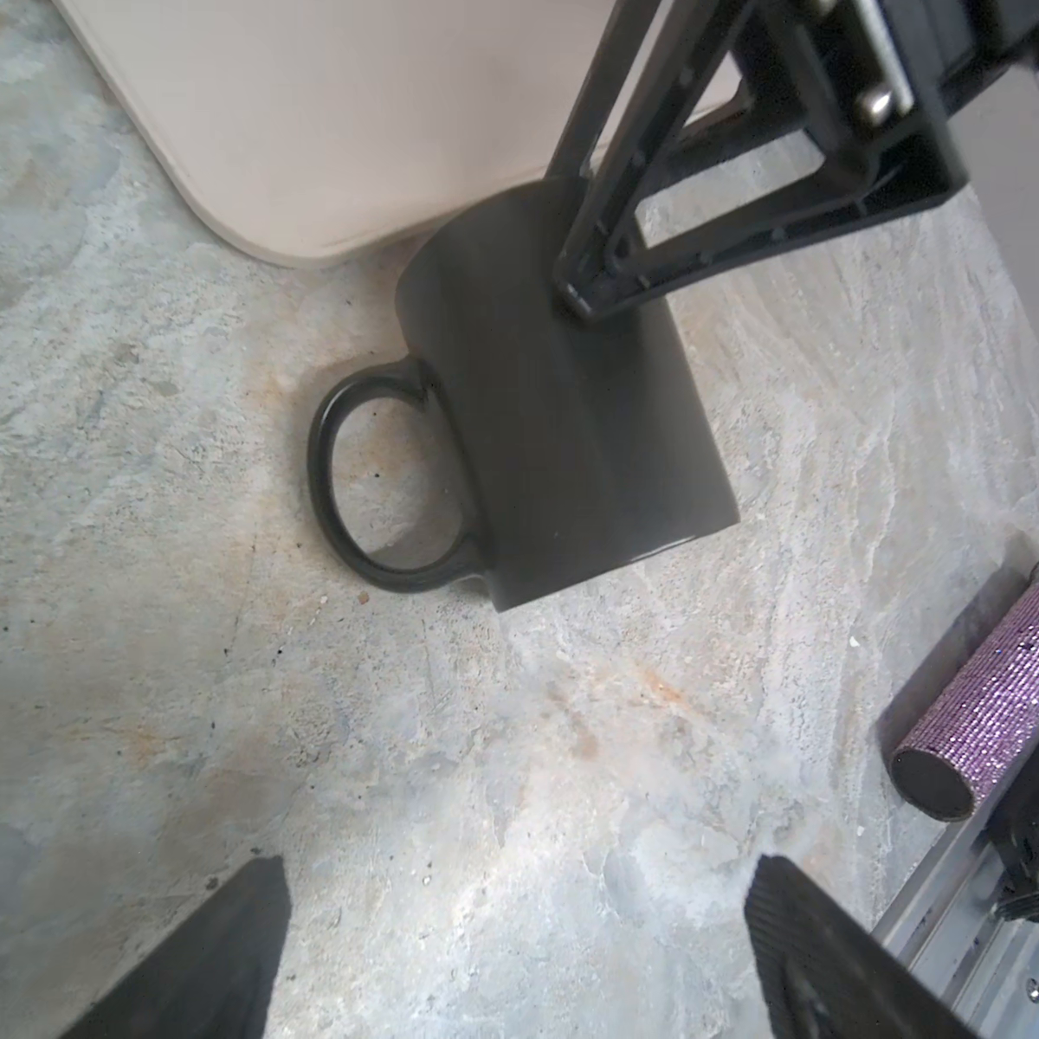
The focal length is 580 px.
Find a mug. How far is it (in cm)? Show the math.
Position in the image: (573, 409)
Endpoints: (308, 474), (678, 336)
Apparent size = √((678 - 308)² + (474 - 336)²) = 395 px
Actual size ≈ 11.7 cm
Distance from the camera = focal length · actual size / apparent size = 580 · 11.7 / 395 = 17.2 cm
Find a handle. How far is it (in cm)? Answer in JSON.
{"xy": [388, 380], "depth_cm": 18.4}
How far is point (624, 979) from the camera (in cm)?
19.6
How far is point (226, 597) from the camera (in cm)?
16.4
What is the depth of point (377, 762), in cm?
17.3
